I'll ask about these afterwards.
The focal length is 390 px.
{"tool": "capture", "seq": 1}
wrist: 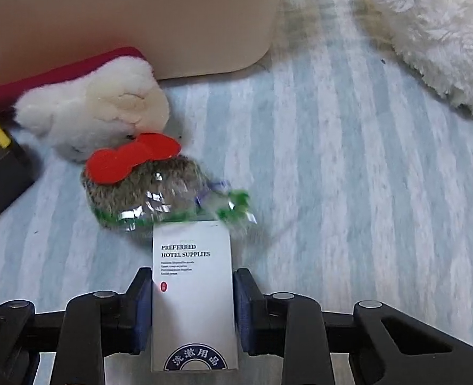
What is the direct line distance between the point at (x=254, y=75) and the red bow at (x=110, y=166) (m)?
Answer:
around 0.106 metres
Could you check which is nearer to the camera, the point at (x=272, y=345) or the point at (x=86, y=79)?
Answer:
the point at (x=272, y=345)
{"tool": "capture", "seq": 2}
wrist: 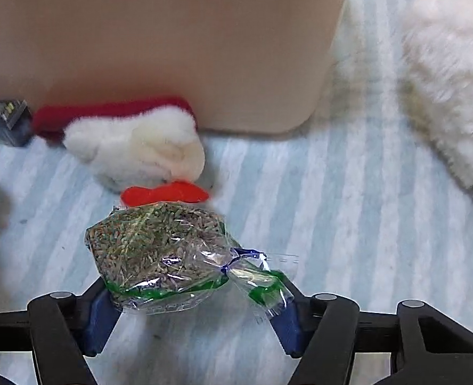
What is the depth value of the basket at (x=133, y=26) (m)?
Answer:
around 0.167 metres
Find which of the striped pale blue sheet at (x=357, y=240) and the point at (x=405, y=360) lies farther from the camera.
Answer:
the striped pale blue sheet at (x=357, y=240)
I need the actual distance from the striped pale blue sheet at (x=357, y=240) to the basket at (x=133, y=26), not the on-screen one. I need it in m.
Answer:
around 0.157 metres
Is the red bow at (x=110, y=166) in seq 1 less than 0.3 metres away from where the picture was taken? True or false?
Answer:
true
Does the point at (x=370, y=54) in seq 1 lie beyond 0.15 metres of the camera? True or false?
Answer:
true
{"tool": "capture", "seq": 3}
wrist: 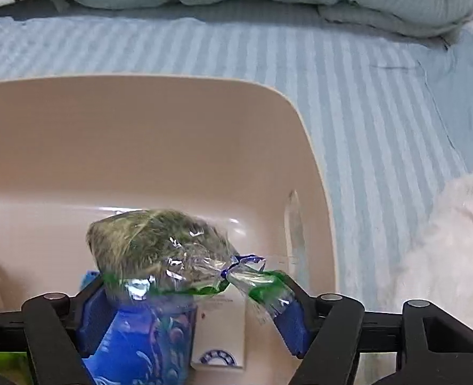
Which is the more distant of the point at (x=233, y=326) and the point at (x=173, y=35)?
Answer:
the point at (x=173, y=35)
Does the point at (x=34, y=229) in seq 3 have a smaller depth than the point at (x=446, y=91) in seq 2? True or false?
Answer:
false
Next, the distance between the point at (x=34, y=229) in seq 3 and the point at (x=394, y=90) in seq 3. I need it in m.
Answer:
around 0.419 metres
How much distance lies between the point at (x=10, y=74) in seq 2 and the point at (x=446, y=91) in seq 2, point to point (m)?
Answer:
around 0.250 metres
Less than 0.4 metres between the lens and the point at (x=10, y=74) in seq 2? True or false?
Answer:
true
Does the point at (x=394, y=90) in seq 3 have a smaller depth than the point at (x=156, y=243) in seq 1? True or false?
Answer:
false
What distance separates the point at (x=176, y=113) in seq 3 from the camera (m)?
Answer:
around 0.254 metres
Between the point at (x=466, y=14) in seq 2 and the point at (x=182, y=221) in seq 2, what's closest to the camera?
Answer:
the point at (x=182, y=221) in seq 2
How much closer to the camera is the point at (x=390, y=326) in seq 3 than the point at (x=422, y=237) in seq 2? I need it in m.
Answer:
0.122 metres
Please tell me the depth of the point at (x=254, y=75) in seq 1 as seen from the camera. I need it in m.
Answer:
around 0.224 metres
